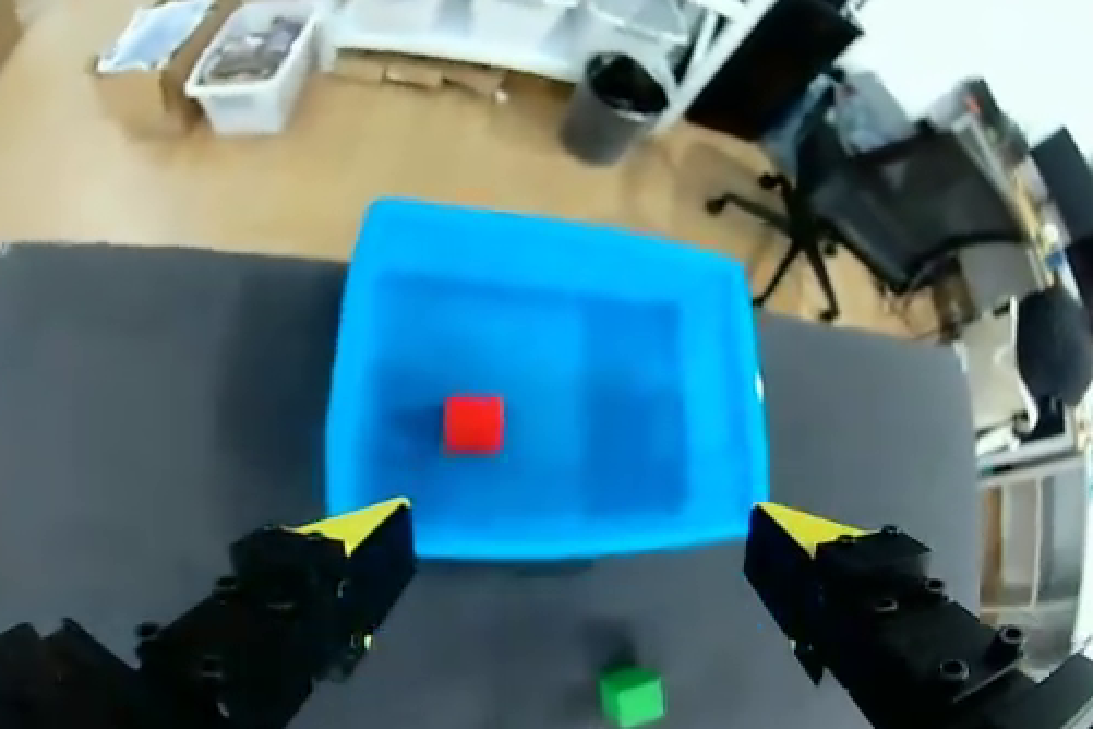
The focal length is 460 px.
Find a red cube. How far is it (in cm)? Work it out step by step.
Location: (472, 424)
Opposite edges: (441, 425), (505, 425)
Apparent size = 505 - 441 = 64 px
True size: about 3.4 cm
Depth = focal length * true size / apparent size = 460 * 3.4 / 64 = 24.4 cm
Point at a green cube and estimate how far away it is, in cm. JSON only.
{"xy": [629, 697], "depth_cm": 21.5}
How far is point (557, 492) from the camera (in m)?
0.27
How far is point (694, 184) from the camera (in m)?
1.46
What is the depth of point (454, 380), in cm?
26.6
